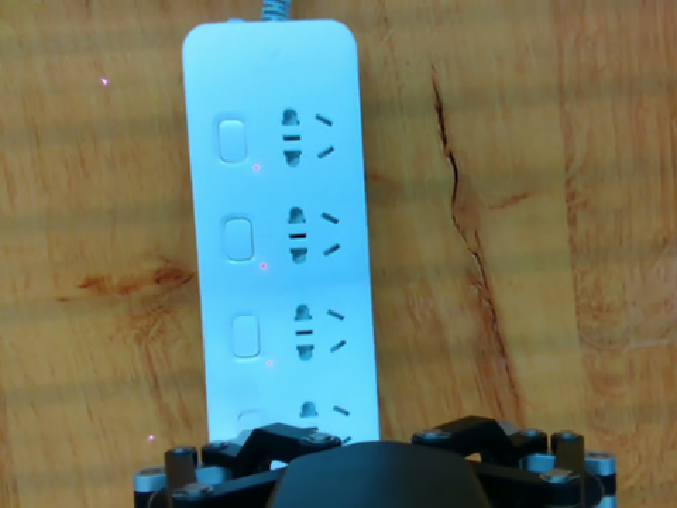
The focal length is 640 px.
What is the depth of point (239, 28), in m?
0.271
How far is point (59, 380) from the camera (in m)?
0.300
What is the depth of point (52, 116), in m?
0.295
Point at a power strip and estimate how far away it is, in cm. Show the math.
Pixel: (270, 71)
Edge pixels: (196, 237), (367, 227)
Size in pixels = √((367 - 196)² + (237 - 227)²) = 171 px
Physical size ≈ 7.3 cm
Depth = focal length × physical size / size in pixels = 640 × 7.3 / 171 = 27.3 cm
